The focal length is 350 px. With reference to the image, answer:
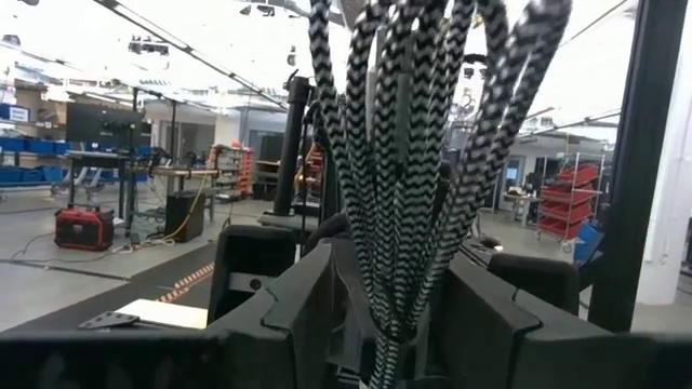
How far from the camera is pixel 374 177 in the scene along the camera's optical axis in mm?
88

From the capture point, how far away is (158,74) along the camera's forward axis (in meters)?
4.652

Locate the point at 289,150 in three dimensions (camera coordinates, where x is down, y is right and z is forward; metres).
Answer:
(-0.124, -0.158, 0.925)

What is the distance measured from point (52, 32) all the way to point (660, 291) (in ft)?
24.041

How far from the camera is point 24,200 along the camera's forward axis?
439.1 centimetres

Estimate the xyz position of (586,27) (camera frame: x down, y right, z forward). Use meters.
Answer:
(-1.850, 2.578, 3.756)

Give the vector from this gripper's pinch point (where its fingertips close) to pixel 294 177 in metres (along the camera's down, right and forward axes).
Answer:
(-0.074, -0.159, 0.852)

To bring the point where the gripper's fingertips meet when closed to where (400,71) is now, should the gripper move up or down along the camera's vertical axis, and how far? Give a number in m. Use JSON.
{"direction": "up", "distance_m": 0.046}

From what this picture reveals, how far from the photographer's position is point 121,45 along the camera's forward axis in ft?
14.823

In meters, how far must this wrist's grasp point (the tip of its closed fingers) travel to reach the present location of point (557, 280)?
0.110

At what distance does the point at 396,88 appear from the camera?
0.248 ft

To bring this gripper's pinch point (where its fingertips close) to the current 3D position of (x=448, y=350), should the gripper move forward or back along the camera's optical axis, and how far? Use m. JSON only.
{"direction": "back", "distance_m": 0.022}

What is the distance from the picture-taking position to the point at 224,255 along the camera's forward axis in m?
0.189

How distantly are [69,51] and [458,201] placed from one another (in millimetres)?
6030

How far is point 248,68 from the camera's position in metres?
4.602

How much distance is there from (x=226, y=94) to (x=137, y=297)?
3233 mm

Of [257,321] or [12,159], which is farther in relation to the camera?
[12,159]

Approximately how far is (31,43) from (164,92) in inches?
64.58

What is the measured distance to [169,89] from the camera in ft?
15.473

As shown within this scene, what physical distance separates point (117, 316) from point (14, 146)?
16.311 ft

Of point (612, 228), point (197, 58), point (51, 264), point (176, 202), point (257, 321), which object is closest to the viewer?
point (257, 321)

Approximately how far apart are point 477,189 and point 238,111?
5.202 metres

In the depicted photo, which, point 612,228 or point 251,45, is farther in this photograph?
point 251,45

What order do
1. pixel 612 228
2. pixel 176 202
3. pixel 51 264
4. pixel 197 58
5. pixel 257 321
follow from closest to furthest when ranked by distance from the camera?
pixel 257 321 < pixel 612 228 < pixel 51 264 < pixel 176 202 < pixel 197 58

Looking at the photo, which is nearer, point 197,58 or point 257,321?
point 257,321

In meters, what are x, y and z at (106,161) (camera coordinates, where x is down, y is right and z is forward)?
(-0.369, -2.466, 3.524)

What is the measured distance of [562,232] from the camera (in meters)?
4.265
